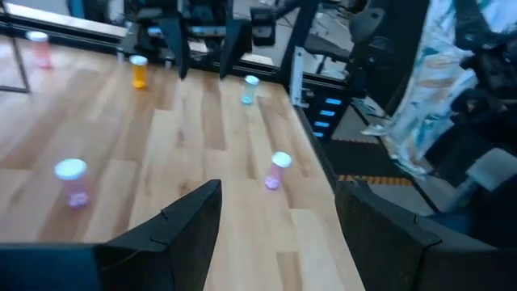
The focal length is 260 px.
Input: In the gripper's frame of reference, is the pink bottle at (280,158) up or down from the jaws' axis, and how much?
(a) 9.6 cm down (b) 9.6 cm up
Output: a
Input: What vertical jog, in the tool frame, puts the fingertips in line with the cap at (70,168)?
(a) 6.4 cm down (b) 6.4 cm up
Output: a
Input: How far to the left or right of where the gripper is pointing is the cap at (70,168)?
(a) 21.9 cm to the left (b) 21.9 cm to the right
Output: a
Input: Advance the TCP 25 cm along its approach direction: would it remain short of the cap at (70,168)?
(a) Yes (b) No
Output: b
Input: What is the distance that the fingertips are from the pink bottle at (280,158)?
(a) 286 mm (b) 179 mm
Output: a
